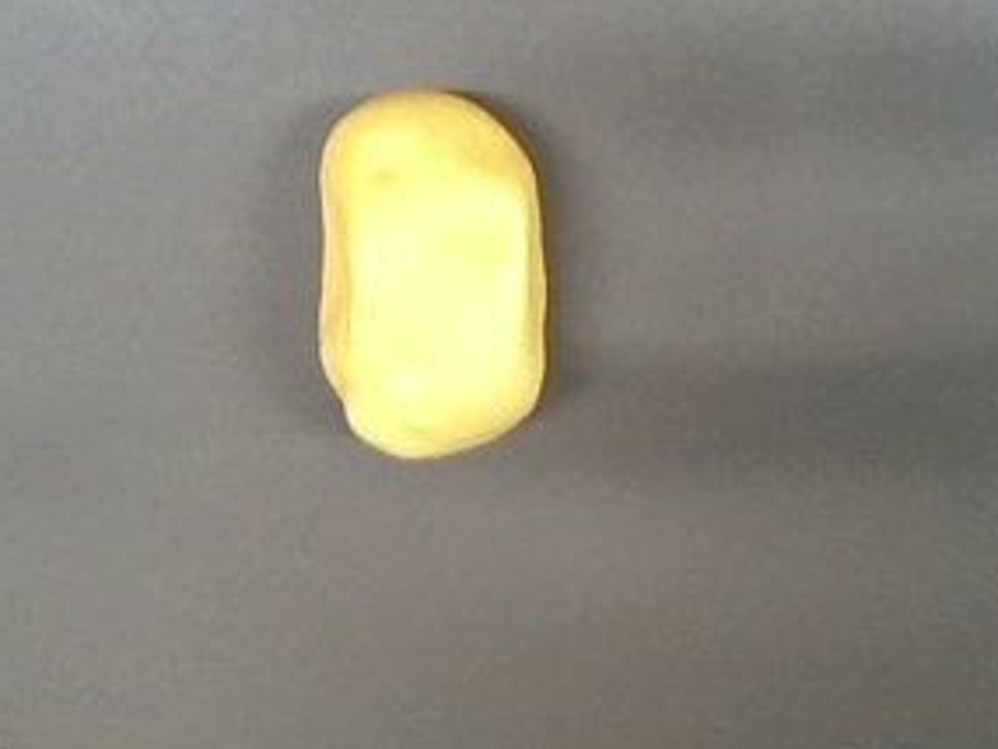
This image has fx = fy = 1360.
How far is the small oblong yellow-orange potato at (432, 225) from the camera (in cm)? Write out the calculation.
True size ≈ 8.5 cm
Edge pixels: (432, 92), (432, 456)
Size in pixels = 456 − 92 = 364 px
Distance from the camera = focal length × true size / size in pixels = 1360 × 8.5 / 364 = 31.8 cm
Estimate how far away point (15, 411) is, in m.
0.368
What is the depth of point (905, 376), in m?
0.365
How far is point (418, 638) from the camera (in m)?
0.382
